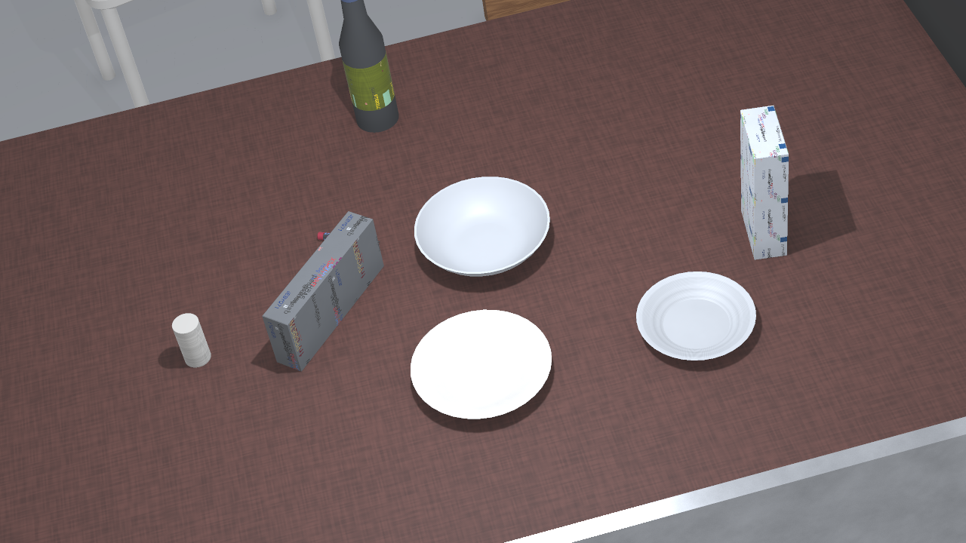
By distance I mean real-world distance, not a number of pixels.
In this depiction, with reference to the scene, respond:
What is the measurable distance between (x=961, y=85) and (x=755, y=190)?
43.8 centimetres

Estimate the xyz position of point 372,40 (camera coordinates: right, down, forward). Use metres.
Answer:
(-0.146, -0.306, 2.211)

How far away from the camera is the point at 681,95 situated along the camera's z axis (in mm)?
2290

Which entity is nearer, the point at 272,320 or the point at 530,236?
the point at 272,320

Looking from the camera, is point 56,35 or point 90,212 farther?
point 56,35

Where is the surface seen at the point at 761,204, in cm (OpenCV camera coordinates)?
(33.3, -8.0, 199.5)

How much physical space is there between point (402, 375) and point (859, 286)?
1.840 feet

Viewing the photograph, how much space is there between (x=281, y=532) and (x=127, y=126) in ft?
2.538

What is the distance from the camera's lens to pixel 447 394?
1.968 metres

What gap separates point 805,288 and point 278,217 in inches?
27.44

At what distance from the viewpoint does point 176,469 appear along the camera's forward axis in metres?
1.946

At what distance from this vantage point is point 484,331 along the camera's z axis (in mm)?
2023

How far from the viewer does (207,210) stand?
224.4 cm

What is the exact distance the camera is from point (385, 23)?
359.6 centimetres

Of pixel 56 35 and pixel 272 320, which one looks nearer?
pixel 272 320

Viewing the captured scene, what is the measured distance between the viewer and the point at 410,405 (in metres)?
1.970

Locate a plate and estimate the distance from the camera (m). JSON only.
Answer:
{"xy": [696, 315], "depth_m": 2.008}

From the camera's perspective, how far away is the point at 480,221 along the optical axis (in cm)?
216.2
